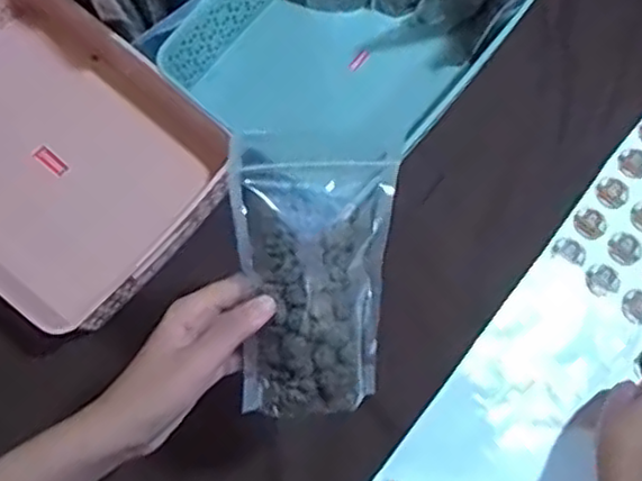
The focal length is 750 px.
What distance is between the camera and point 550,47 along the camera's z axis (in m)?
0.741

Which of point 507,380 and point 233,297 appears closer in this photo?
point 233,297

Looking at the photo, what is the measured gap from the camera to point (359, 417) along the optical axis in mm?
651

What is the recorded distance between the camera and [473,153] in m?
0.724

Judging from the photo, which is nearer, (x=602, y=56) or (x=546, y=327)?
(x=546, y=327)

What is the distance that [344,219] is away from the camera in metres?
0.425

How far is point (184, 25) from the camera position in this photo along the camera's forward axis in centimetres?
67.6

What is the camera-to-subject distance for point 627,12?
0.751 m

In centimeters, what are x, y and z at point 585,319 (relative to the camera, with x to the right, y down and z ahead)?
(23.8, 7.1, 66.2)

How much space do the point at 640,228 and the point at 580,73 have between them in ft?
0.550

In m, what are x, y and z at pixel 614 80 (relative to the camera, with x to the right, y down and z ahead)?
(0.292, -0.159, 0.731)

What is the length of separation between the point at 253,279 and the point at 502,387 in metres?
0.317

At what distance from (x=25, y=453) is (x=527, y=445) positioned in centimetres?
41.0

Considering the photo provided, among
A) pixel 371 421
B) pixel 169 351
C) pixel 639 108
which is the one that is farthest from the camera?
pixel 639 108

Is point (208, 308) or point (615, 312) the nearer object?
point (208, 308)

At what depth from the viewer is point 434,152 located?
0.727 metres

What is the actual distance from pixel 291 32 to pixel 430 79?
0.145 meters

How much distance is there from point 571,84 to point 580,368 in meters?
0.280

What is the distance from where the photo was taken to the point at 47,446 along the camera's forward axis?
41.4cm

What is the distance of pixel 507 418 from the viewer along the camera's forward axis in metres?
0.644

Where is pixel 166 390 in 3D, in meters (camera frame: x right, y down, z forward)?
(-0.085, 0.083, 0.415)

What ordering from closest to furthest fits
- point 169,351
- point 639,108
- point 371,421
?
point 169,351, point 371,421, point 639,108

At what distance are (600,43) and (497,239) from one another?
23.6 centimetres
